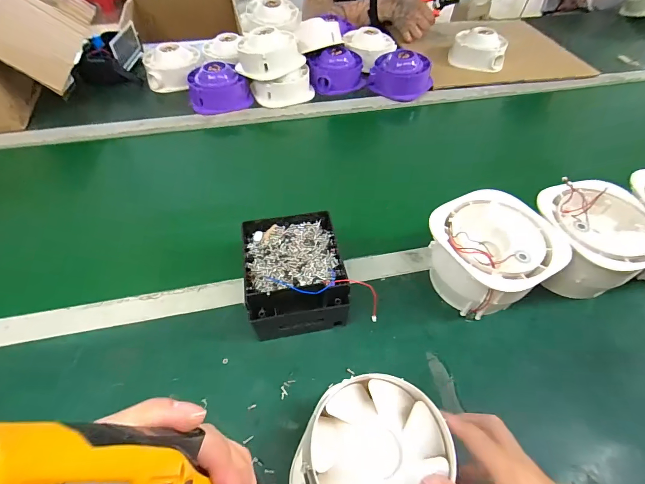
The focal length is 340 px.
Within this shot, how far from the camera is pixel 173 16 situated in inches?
58.77

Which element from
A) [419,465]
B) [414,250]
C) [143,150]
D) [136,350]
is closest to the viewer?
[419,465]

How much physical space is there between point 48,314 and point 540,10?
7.333 feet

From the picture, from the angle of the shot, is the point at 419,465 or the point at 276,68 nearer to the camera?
the point at 419,465

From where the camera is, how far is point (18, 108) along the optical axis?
67.7 centimetres

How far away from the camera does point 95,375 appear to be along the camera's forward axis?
0.387 meters

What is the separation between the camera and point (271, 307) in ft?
1.307

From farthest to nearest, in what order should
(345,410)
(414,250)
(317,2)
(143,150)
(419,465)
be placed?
(317,2) → (143,150) → (414,250) → (345,410) → (419,465)

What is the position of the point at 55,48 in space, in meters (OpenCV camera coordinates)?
(-0.569, -0.411, 0.719)

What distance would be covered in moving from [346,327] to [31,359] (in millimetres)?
365

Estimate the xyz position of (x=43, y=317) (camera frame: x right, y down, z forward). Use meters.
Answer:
(-0.359, 0.097, 0.435)

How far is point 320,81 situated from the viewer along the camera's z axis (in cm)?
80.6

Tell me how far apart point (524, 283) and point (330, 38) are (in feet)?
2.339

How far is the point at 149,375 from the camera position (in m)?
0.384

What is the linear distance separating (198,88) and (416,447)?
2.487ft

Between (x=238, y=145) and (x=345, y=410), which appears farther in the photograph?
(x=238, y=145)

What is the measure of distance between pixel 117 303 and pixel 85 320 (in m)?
0.038

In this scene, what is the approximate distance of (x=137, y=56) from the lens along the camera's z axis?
0.831 metres

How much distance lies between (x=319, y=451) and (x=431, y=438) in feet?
0.312

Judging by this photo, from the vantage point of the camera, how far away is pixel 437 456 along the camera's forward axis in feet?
0.894

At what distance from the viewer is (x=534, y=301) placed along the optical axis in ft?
1.532

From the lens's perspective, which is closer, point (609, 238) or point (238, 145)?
point (609, 238)

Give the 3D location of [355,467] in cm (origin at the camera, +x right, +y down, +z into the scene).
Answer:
(2.7, 18.8, 28.2)
